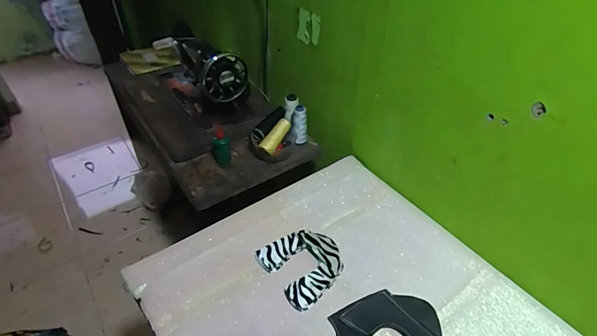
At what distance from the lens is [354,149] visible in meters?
0.972

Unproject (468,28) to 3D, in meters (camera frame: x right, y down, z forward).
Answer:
(0.287, -0.236, 0.596)

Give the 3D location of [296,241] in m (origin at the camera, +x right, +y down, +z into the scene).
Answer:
(-0.003, 0.155, 0.746)

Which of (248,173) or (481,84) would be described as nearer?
(481,84)

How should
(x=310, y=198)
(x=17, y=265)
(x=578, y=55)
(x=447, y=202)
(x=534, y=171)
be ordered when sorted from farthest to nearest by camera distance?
(x=17, y=265) > (x=310, y=198) > (x=447, y=202) > (x=534, y=171) > (x=578, y=55)

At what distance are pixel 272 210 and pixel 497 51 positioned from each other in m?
0.535

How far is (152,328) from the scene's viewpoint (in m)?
0.617

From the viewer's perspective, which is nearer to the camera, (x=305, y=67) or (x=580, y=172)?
(x=580, y=172)

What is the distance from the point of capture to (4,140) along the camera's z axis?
192.6cm

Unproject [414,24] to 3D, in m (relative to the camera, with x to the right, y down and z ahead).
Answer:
(0.224, -0.276, 0.679)

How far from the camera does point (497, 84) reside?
58.0cm

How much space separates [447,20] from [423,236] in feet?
1.423

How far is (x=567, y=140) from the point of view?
20.41 inches

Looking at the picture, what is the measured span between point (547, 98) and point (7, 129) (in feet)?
7.821

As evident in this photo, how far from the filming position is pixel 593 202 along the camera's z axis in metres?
0.527

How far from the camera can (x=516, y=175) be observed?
23.67 inches

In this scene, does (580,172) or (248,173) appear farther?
(248,173)

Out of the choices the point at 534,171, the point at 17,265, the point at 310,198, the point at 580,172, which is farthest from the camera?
the point at 17,265

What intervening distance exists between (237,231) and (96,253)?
1.120 metres

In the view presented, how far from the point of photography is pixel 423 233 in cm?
77.3

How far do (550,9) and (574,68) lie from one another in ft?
0.283

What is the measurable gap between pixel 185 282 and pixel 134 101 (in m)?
0.702

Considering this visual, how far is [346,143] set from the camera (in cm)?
99.3
